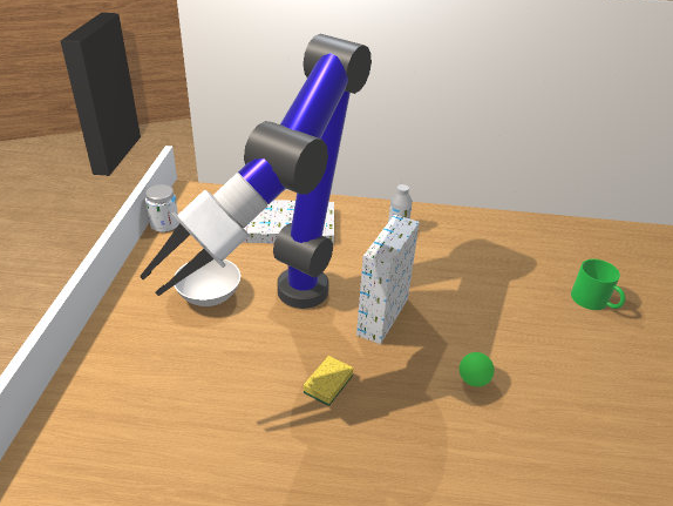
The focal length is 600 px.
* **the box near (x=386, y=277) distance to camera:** 1.13 m
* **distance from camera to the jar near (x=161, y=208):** 1.48 m
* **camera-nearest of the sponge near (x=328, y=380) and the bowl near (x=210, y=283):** the sponge
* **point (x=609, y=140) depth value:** 1.77 m
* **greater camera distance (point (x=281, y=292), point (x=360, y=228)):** point (x=360, y=228)
